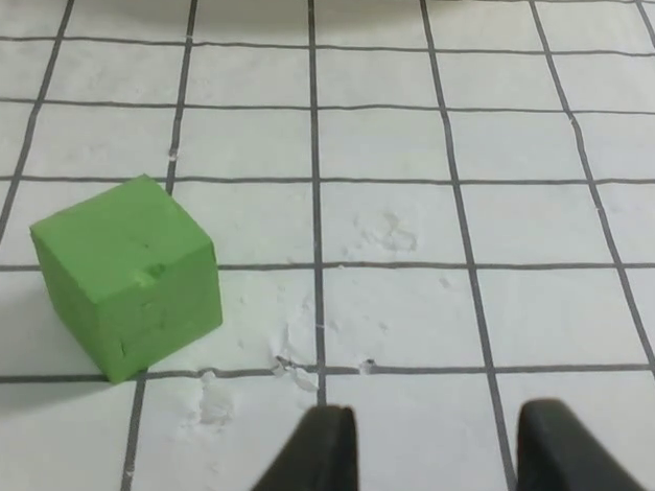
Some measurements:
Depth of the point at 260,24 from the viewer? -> 15.0 inches.
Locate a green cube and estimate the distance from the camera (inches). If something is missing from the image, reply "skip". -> 129,274, 9.4 inches
